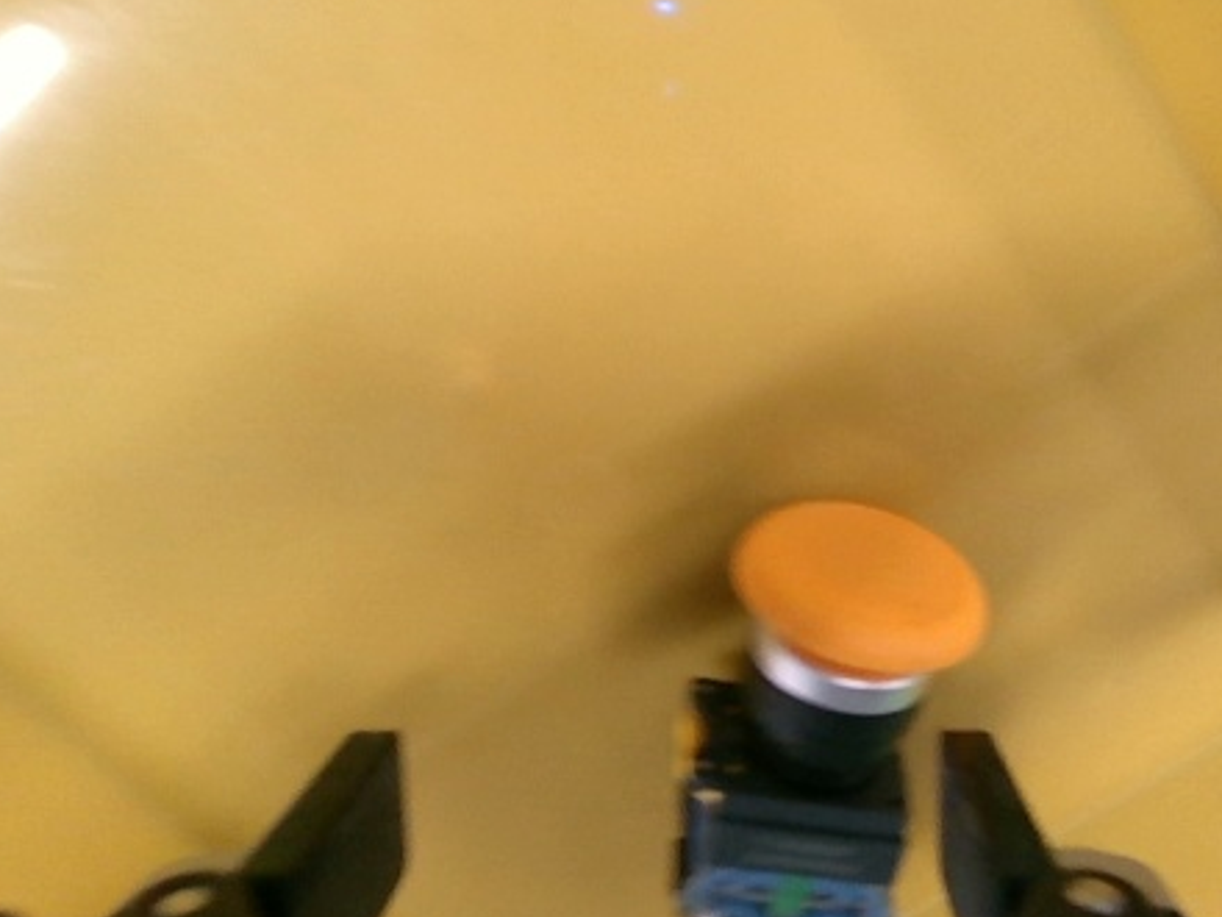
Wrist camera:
[INFO] width of the orange-yellow button seen at x=851, y=582: 1.6in
[INFO] the orange-yellow button seen at x=851, y=582 observed depth: 6.4in
[INFO] the yellow tray seen at x=573, y=151 depth from viewpoint: 6.3in
